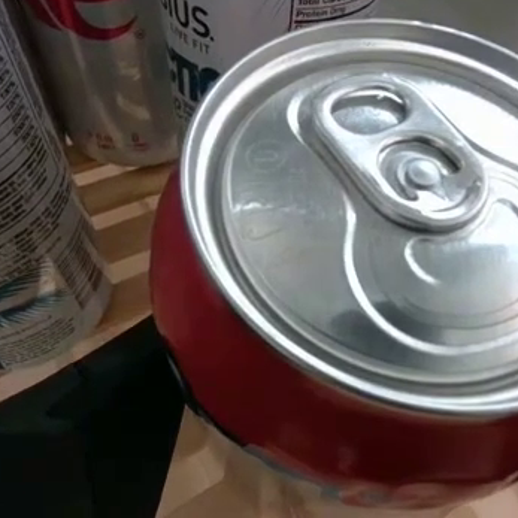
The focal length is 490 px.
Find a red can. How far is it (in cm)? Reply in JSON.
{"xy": [415, 236], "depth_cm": 6.4}
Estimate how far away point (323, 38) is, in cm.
7.8
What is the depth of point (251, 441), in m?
0.069
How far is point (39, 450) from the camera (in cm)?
5.2
